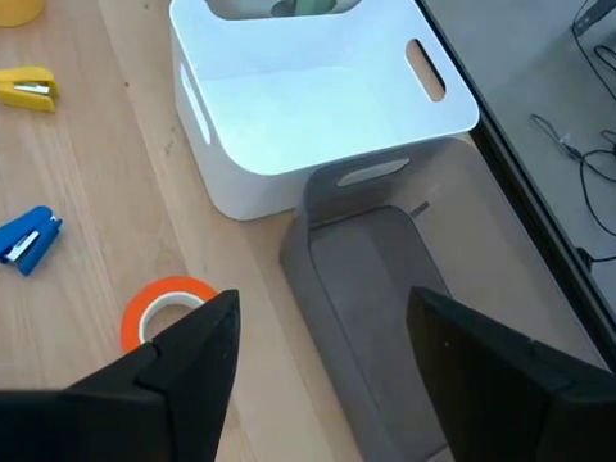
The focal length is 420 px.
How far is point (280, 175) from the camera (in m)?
0.230
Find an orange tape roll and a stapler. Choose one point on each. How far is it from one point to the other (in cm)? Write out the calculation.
Orange tape roll: at (182, 290), depth ≈ 24.5 cm
Stapler: at (19, 241), depth ≈ 23.8 cm
Difference across the image ≈ 9.7 cm
Depth difference = 24.5 - 23.8 = 0.7 cm
Distance = sqrt(difference across the image^2 + depth difference^2) = sqrt(9.7^2 + 0.7^2) = 9.7 cm
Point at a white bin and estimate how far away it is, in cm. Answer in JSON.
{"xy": [302, 95], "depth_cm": 35.8}
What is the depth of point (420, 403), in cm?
28.6
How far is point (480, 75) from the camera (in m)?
1.895
